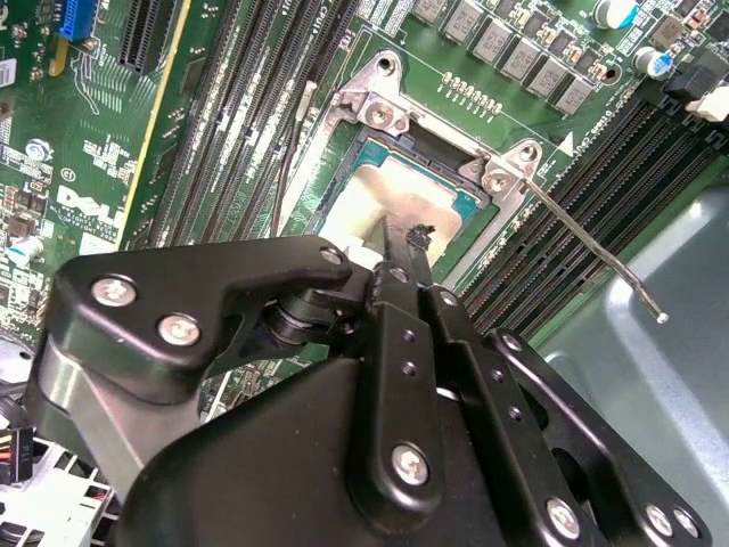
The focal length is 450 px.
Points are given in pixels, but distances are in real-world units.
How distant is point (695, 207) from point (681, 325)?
45 mm

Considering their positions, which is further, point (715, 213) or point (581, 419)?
point (715, 213)

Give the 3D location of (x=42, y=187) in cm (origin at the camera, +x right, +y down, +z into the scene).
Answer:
(-11.9, -3.1, 16.5)

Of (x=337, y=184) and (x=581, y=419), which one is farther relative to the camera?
(x=337, y=184)

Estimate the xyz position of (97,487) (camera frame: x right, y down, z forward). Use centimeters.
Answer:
(-14.3, 11.6, 24.0)

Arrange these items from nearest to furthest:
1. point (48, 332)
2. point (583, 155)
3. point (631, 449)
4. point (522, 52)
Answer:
point (48, 332) → point (631, 449) → point (522, 52) → point (583, 155)

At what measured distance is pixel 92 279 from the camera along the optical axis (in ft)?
0.222

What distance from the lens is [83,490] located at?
236 millimetres

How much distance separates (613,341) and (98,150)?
0.200m

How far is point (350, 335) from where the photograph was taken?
108mm

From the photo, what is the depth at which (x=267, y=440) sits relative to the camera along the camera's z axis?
0.205ft

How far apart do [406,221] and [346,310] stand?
0.197 ft

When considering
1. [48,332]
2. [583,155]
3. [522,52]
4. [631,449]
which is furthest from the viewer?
[583,155]

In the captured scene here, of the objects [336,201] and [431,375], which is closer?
[431,375]

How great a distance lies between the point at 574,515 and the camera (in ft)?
0.223

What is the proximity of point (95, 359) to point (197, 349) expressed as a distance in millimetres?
14

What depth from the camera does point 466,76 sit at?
0.458ft

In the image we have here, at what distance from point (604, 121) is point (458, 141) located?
0.049 m

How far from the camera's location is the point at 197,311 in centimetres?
7.3

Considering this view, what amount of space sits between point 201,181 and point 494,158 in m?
0.102

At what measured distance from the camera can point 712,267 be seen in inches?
5.90

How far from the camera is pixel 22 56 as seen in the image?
0.117 m

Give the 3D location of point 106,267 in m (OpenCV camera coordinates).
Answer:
(-0.041, -0.001, 0.071)
